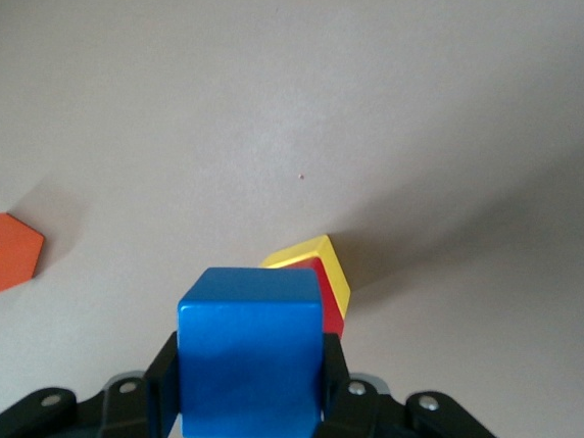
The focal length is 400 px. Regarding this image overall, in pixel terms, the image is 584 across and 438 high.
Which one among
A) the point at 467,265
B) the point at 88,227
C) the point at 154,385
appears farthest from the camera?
the point at 88,227

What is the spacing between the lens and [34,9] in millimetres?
314

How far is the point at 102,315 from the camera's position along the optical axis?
35.6cm

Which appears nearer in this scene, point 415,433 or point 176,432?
point 415,433

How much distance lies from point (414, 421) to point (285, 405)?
0.047 m

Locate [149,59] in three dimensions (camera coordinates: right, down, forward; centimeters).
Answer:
(-11.1, -12.4, 30.0)

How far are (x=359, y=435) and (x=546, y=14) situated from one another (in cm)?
26.9

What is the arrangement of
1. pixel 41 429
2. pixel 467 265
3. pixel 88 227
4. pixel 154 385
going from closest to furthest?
pixel 41 429 < pixel 154 385 < pixel 467 265 < pixel 88 227

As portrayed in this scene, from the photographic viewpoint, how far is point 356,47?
0.876 feet

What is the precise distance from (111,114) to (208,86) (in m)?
0.088

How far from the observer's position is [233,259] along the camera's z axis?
0.317 m

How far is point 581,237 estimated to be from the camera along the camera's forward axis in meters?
0.260

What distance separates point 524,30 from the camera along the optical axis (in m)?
0.245

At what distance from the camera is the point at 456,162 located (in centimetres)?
26.8

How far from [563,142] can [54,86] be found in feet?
1.259

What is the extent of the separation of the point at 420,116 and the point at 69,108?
0.918ft

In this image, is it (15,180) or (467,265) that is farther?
(15,180)

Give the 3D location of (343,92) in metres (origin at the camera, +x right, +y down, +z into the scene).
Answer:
(0.036, -0.088, 0.275)

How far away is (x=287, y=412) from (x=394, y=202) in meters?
0.182

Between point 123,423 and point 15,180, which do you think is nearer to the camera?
point 123,423

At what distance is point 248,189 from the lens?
11.92 inches

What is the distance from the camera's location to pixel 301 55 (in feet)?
0.905

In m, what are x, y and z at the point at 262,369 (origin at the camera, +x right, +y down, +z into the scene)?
(-0.010, 0.050, 0.134)
